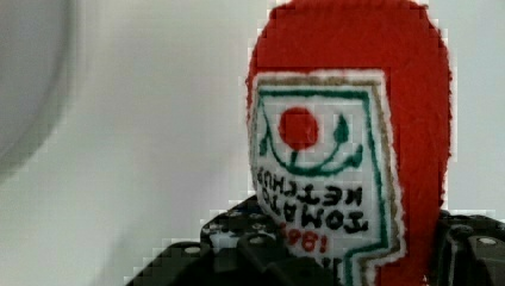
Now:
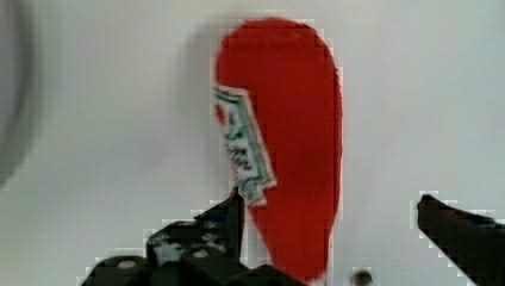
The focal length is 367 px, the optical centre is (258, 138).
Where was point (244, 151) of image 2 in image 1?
moved
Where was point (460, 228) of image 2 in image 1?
on the gripper
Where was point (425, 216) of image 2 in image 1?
moved
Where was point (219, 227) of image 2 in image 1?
on the gripper
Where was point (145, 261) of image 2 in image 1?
on the gripper
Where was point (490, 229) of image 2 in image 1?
on the gripper
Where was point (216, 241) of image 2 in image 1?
on the gripper
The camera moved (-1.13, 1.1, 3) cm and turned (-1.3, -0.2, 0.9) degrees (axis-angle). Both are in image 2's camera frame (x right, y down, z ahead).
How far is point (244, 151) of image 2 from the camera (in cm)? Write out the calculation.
In image 1: it moved, so can't triangulate
Depth by eye ≈ 18.4 cm
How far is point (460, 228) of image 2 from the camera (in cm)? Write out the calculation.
In image 1: it moves with the camera, so can't triangulate
Depth by eye ≈ 13.8 cm
